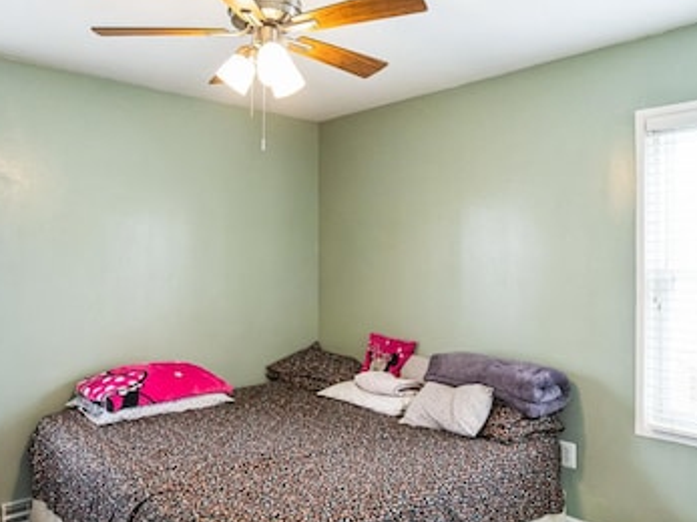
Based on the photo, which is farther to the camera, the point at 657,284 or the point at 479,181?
the point at 479,181

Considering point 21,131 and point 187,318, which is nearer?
point 21,131

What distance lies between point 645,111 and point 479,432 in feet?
5.61

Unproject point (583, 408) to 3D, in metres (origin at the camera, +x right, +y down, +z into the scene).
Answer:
(1.19, 0.76, 3.07)

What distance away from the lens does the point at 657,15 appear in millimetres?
2618

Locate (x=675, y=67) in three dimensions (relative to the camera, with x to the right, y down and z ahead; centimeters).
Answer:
(148, -88, 278)

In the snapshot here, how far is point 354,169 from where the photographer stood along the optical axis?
4252 millimetres

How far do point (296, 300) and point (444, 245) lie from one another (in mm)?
1267

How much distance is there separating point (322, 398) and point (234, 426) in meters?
0.78

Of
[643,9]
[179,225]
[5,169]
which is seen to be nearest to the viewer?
[643,9]

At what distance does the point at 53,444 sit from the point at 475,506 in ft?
6.56

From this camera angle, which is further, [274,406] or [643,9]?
[274,406]

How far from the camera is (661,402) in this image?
9.25 feet

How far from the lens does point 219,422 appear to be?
10.2 ft

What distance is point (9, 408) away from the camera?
3.04 metres

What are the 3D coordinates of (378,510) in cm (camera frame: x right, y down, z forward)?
(10, 89, 209)

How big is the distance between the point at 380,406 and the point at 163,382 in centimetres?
123

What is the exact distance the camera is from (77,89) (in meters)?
3.28

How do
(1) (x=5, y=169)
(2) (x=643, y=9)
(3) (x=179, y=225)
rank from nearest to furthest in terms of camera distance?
(2) (x=643, y=9)
(1) (x=5, y=169)
(3) (x=179, y=225)

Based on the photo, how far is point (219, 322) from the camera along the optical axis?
3950 millimetres

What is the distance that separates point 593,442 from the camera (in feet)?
9.95

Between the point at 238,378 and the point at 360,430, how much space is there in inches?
53.3

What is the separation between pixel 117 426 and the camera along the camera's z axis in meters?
2.93
